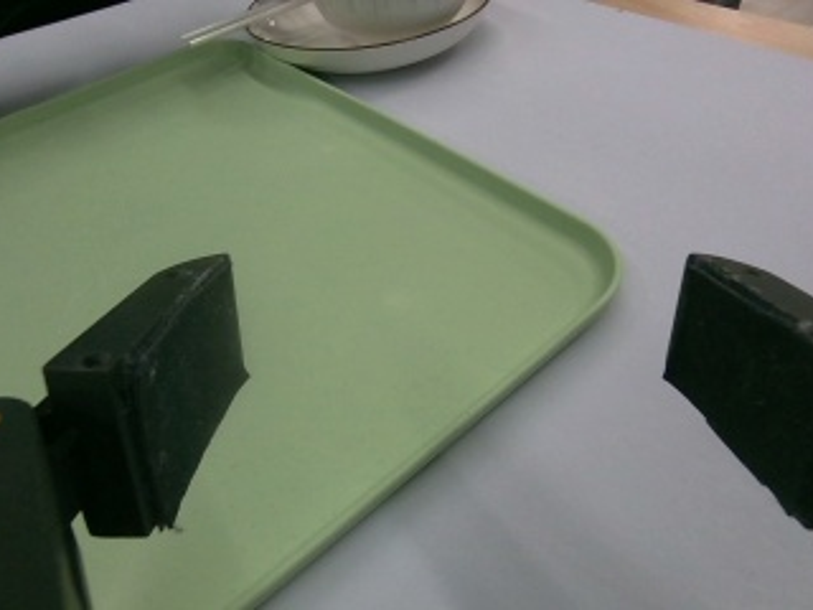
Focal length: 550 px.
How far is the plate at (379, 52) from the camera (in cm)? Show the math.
Real size: about 14.1 cm
Edges: (258, 39), (466, 36)
Apparent size = sqrt((466 - 258)^2 + (39 - 36)^2) = 208 px
Distance from the camera = focal length * real size / apparent size = 550 * 14.1 / 208 = 37.3 cm
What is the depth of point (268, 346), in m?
0.22
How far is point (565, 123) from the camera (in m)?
0.32
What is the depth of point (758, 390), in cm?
8.0
